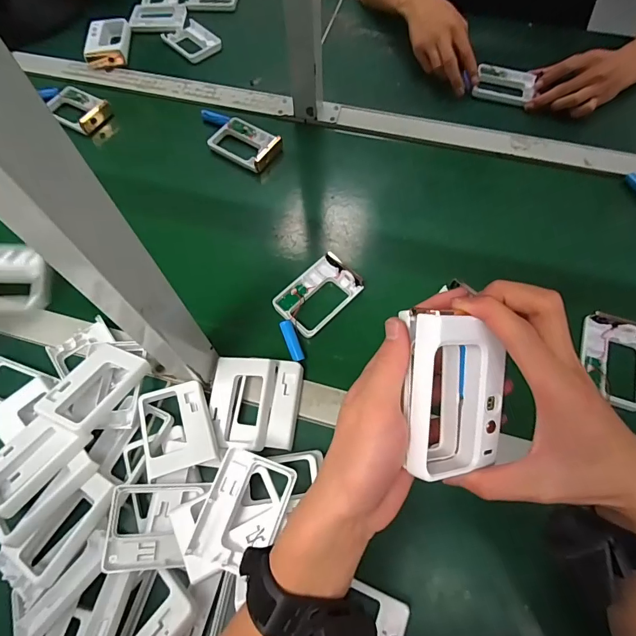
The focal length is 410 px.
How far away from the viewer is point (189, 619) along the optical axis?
0.33 metres

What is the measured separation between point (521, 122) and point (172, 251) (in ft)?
1.85

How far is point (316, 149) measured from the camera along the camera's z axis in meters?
0.64

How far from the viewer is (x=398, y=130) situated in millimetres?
620

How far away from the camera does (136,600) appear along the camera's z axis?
14.40 inches

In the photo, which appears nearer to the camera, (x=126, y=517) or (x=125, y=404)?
(x=126, y=517)

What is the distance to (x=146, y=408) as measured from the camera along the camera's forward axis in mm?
426

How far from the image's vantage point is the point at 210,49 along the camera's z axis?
2.381ft

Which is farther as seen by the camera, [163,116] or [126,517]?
[163,116]

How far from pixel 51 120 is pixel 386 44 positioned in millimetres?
708

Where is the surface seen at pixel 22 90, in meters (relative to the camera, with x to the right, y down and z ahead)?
(-0.120, -0.093, 0.167)

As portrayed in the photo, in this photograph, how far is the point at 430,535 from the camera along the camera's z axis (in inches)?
17.29

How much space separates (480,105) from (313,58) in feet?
0.93

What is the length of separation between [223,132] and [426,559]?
2.073ft

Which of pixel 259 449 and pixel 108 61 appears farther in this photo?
pixel 108 61

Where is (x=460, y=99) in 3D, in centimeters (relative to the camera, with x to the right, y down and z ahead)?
(23.0, -35.3, 66.1)

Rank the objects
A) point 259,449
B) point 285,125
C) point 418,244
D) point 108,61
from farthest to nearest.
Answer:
point 108,61
point 285,125
point 418,244
point 259,449

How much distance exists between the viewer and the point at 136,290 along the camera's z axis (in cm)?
27.9

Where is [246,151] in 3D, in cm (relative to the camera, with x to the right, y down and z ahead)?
(-10.5, -24.6, 60.8)

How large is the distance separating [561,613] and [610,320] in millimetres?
309

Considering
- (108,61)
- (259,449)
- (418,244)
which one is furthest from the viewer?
(108,61)

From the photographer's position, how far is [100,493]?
378 millimetres

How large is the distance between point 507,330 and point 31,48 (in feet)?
3.14
